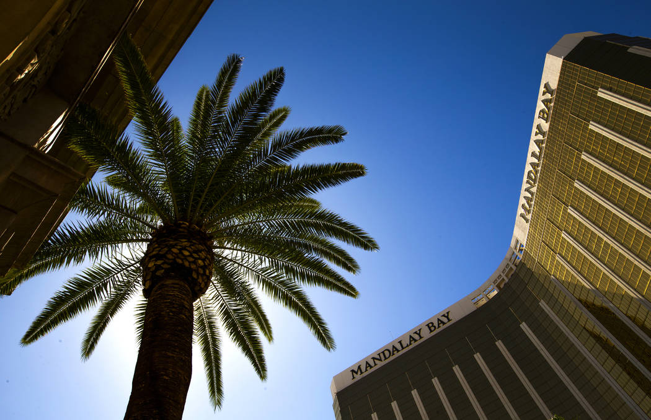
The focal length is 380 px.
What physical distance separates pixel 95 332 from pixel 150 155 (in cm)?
549

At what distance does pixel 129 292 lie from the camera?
32.7 feet

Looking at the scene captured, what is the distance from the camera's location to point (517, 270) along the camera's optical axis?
4553 centimetres

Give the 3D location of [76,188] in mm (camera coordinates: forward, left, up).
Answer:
(5355, 3515, 302)

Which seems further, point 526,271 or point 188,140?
point 526,271

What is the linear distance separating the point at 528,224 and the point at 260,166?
137ft

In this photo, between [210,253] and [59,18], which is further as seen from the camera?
[210,253]

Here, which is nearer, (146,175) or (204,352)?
(146,175)

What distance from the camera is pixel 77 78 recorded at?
5887 mm

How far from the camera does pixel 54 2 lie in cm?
333

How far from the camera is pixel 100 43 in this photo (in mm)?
5512

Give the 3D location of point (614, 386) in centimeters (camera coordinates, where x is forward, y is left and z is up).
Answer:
(3466, -2637, -1617)

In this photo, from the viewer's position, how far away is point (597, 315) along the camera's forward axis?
3709cm

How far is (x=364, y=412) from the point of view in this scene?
4422 cm

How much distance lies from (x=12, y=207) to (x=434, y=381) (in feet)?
146

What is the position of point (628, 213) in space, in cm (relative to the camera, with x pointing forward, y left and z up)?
(3294, -2636, -30)

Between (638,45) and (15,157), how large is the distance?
40666 millimetres

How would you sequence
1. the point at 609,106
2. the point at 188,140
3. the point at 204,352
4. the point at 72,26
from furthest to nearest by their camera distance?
the point at 609,106 > the point at 204,352 > the point at 188,140 > the point at 72,26

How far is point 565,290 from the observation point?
4019 centimetres

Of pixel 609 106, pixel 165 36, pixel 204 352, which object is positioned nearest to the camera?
pixel 165 36

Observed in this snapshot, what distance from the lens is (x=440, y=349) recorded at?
147 feet

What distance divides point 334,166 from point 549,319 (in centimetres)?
4155

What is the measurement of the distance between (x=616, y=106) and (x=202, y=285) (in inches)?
1476
